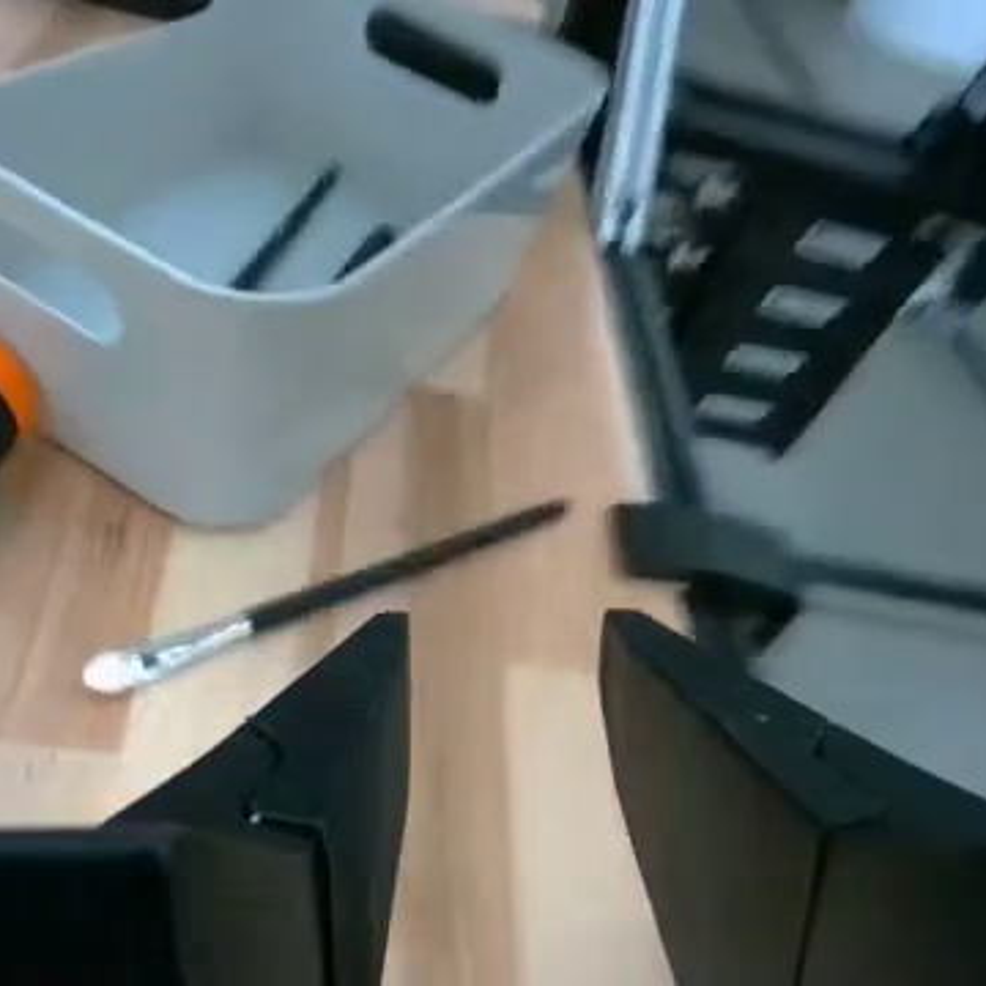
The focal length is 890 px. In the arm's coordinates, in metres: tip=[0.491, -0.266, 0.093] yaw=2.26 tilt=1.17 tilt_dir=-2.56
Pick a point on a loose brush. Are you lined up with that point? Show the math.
Loose brush: pixel (330, 587)
Where the gripper would land if lowered straight down: (371, 947)
Error right in the image ~ -0.017 m
Error up in the image ~ 0.084 m
Image right, in the arm's axes = (cos(yaw), sin(yaw)) = (cos(2.26), sin(2.26)) = (-0.636, 0.772)
Image up, in the arm's axes = (-sin(yaw), cos(yaw)) = (-0.772, -0.636)
Move = error right * image right + error up * image up = -0.017 * (-0.636, 0.772) + 0.084 * (-0.772, -0.636) = (-0.054, -0.067) m
New position = tip + move = (0.491, -0.266) + (-0.054, -0.067) = (0.437, -0.333) m
Length of the move = sqrt((-0.054)**2 + (-0.067)**2) = 0.086 m
Lined up (within 0.02 m)? 0.086 >= 0.02, so no
